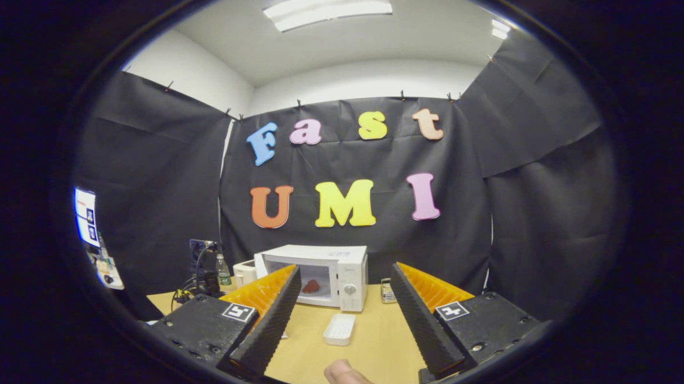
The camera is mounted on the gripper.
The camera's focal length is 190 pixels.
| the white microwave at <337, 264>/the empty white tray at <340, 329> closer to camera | empty white tray |
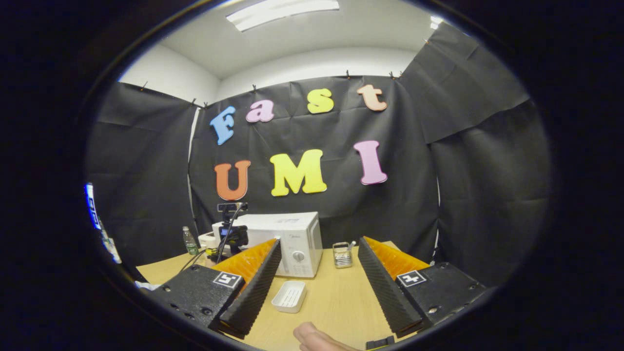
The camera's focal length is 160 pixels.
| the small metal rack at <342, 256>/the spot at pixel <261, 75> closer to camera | small metal rack at <342, 256> |
